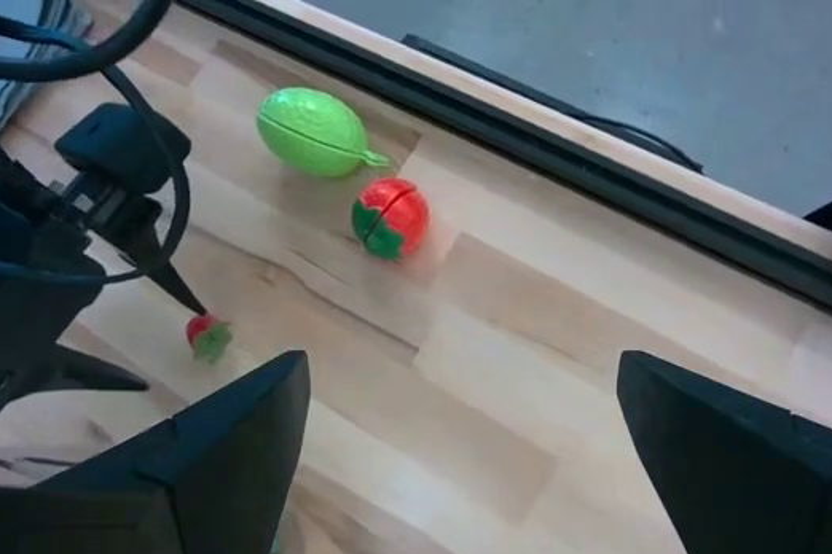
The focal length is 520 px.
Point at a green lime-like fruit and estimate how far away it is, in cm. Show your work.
Position in the image: (310, 126)
Edges: (260, 105), (382, 165)
Apparent size = sqrt((382 - 260)^2 + (165 - 105)^2) = 136 px
Actual size ≈ 7.9 cm
Distance from the camera = focal length * actual size / apparent size = 520 * 7.9 / 136 = 30.2 cm
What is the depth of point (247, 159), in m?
0.35
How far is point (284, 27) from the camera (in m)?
0.35
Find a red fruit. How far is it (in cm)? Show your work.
Position in the image: (391, 206)
Edges: (390, 179), (390, 258)
Apparent size = 258 - 179 = 79 px
Actual size ≈ 4.4 cm
Distance from the camera = focal length * actual size / apparent size = 520 * 4.4 / 79 = 29.0 cm
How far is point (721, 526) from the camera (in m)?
0.08
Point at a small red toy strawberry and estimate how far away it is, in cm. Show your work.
Position in the image: (206, 331)
Edges: (186, 328), (225, 347)
Apparent size = sqrt((225 - 186)^2 + (347 - 328)^2) = 43 px
Actual size ≈ 2.5 cm
Distance from the camera = focal length * actual size / apparent size = 520 * 2.5 / 43 = 30.2 cm
